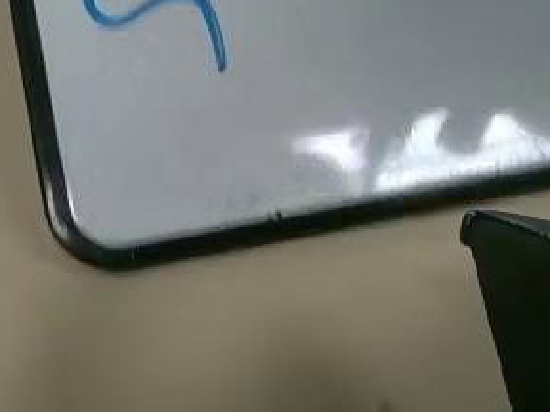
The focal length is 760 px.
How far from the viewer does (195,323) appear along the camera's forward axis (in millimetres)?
141

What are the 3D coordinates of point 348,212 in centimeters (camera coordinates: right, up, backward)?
(1.4, -0.1, -14.9)

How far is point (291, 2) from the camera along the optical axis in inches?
6.30

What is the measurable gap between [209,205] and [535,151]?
0.219 ft

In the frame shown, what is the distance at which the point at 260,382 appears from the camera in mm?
130

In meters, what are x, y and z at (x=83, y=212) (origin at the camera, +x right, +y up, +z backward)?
(-0.037, -0.001, -0.143)

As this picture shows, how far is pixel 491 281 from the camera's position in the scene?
10.3 centimetres

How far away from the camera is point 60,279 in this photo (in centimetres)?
14.8

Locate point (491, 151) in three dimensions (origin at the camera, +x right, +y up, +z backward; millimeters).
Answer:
(43, 11, -158)

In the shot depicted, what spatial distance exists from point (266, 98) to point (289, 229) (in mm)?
27

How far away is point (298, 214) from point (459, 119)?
0.039m

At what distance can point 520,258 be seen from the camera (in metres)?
0.097

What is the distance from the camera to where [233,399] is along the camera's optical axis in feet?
0.420

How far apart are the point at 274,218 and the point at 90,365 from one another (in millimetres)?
44

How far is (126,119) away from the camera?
0.488ft

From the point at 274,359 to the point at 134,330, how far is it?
0.027 metres

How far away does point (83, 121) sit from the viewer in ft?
0.483
